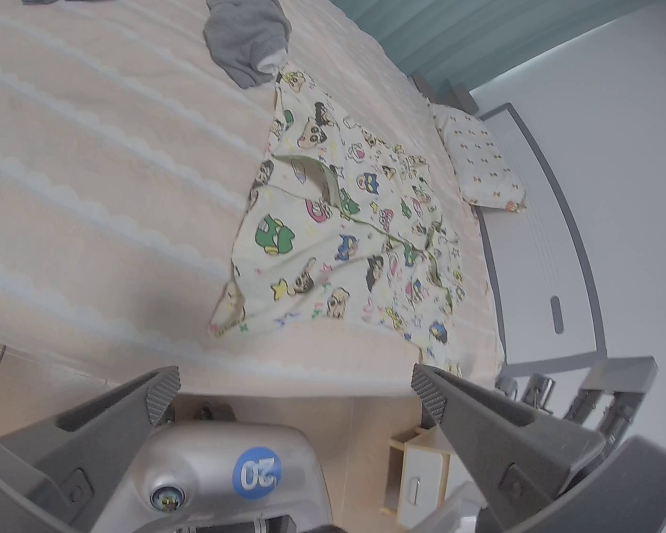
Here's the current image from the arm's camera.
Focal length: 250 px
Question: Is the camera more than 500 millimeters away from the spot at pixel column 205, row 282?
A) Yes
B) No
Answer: B

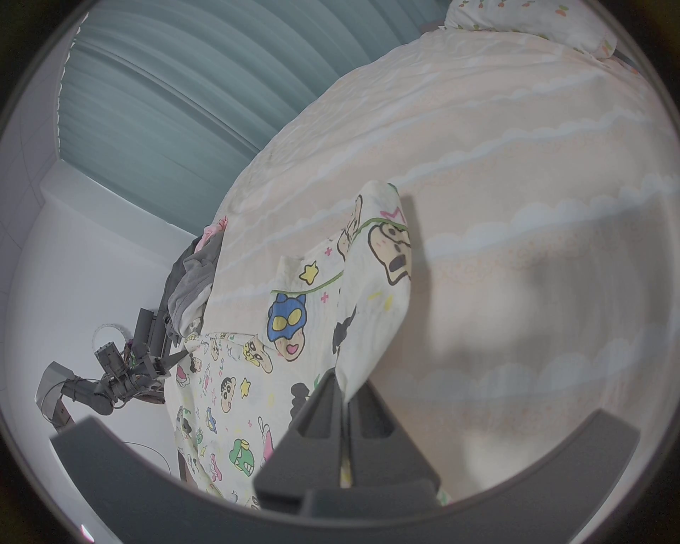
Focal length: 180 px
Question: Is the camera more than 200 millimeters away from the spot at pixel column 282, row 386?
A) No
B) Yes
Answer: A

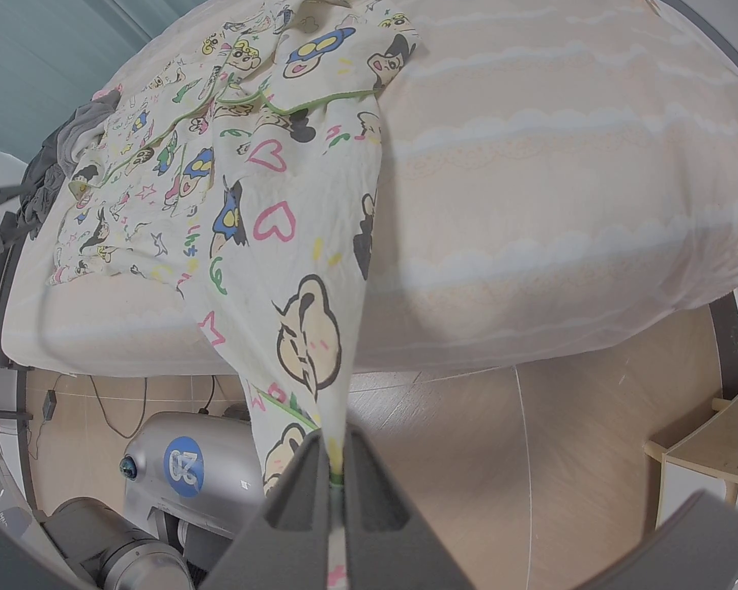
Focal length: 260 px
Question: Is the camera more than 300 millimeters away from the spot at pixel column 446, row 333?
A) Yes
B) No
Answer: B

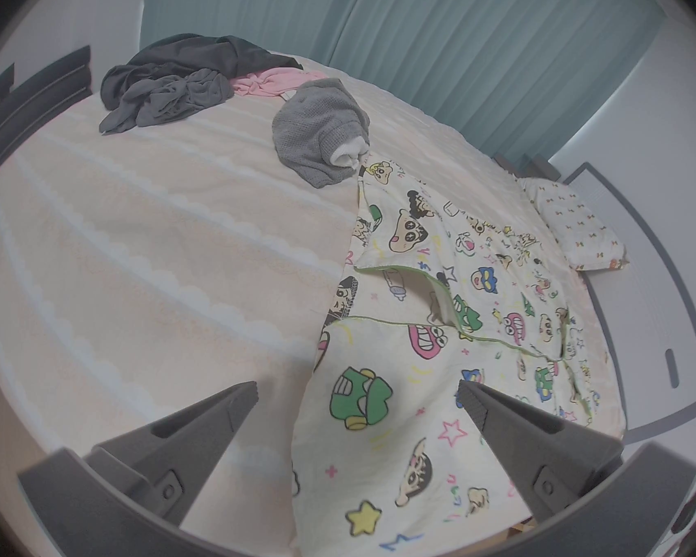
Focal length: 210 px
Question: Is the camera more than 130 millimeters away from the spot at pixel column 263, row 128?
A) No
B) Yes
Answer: B

